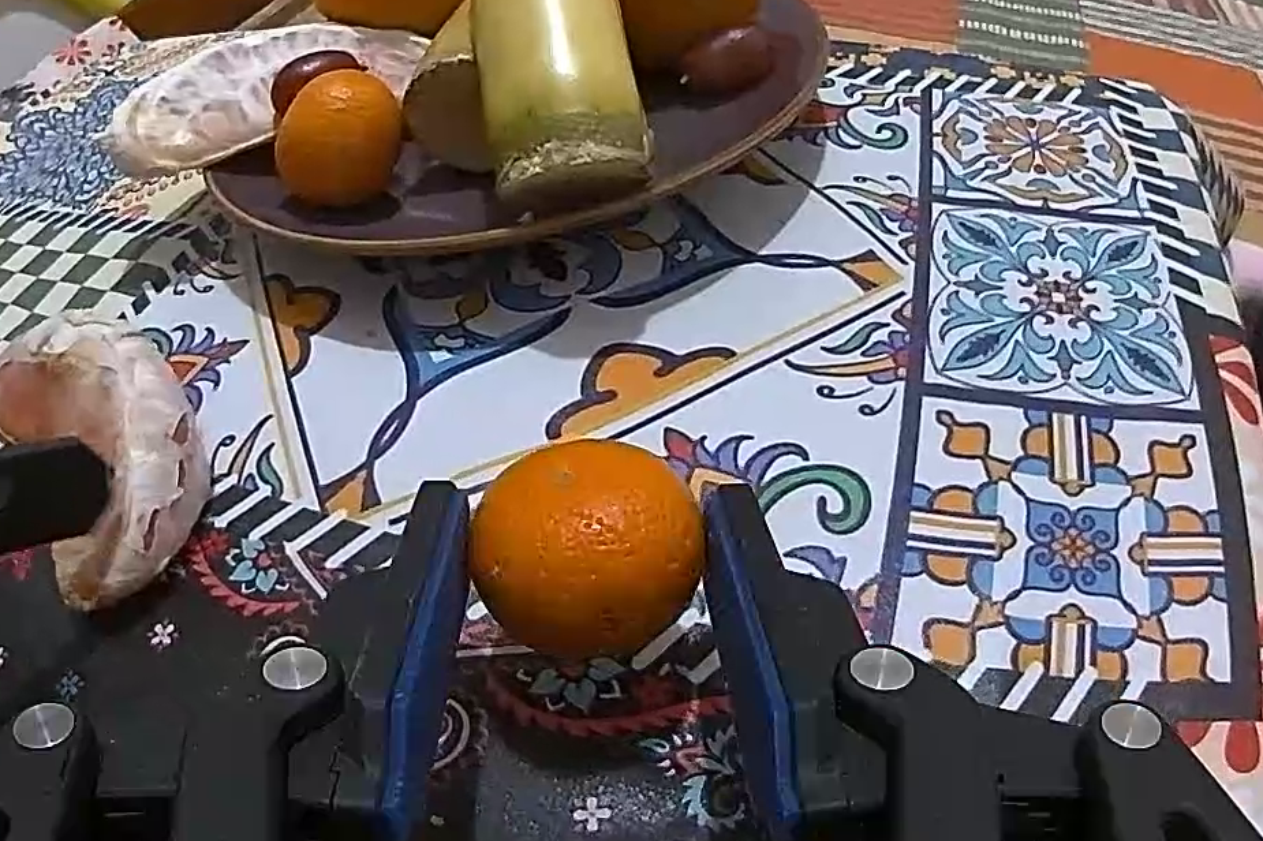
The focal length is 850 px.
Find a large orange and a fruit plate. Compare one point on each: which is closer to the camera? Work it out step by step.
Large orange: pixel (583, 549), depth ≈ 10.5 cm
Fruit plate: pixel (432, 210), depth ≈ 22.0 cm
Compare the depths: 10.5 < 22.0
Closer: large orange
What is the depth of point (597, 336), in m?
0.191
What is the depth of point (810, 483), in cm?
15.3
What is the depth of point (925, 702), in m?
0.070
